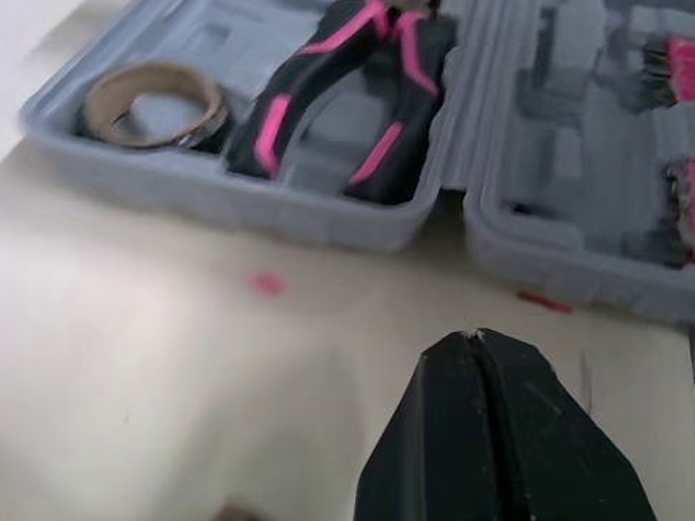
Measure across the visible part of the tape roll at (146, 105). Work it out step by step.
True size ~ 4.2 cm
Opposite edges: (84, 104), (227, 107)
Apparent size = sqrt((227 - 84)**2 + (107 - 104)**2) = 143 px
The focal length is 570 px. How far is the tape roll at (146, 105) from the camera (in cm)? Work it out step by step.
Distance from the camera = focal length * true size / apparent size = 570 * 4.2 / 143 = 16.7 cm
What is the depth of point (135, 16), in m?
0.196
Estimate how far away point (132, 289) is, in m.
0.147
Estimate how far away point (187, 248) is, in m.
0.156
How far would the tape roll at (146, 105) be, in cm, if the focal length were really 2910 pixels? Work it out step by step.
Distance from the camera = focal length * true size / apparent size = 2910 * 4.2 / 143 = 85.5 cm
